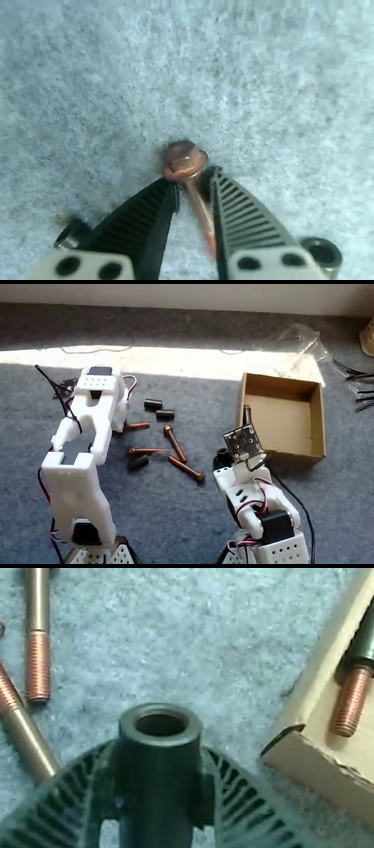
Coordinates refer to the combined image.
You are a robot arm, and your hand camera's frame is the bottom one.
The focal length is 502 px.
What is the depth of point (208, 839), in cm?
19.2
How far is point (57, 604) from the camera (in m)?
0.224
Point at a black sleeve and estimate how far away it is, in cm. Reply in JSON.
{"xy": [157, 787], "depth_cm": 11.1}
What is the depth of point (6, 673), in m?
0.205
